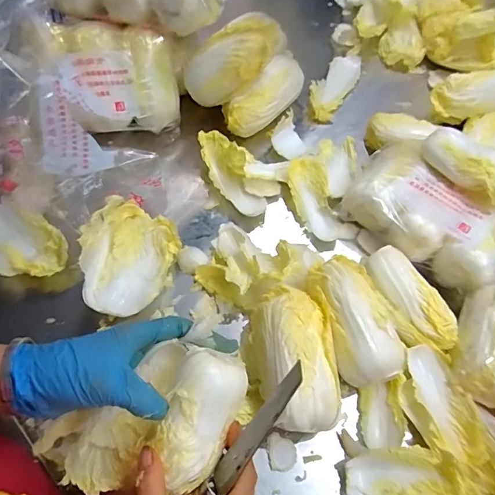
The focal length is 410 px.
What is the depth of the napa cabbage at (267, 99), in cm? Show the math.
Endpoints: (228, 130), (298, 64)
True span ≈ 13.2 cm
Span in pixels = √((298 − 228)² + (130 − 64)²) = 96 px
Depth = focal length × true span / span in pixels = 410 × 13.2 / 96 = 56.4 cm
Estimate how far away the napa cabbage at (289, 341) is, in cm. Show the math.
Endpoints: (281, 287), (311, 434)
True span ≈ 14.9 cm
Span in pixels = √((311 − 281)² + (434 − 287)²) = 150 px
Depth = focal length × true span / span in pixels = 410 × 14.9 / 150 = 40.7 cm
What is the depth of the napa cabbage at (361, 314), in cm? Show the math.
Endpoints: (334, 256), (383, 382)
True span ≈ 14.1 cm
Span in pixels = √((383 − 334)² + (382 − 256)²) = 135 px
Depth = focal length × true span / span in pixels = 410 × 14.1 / 135 = 42.8 cm
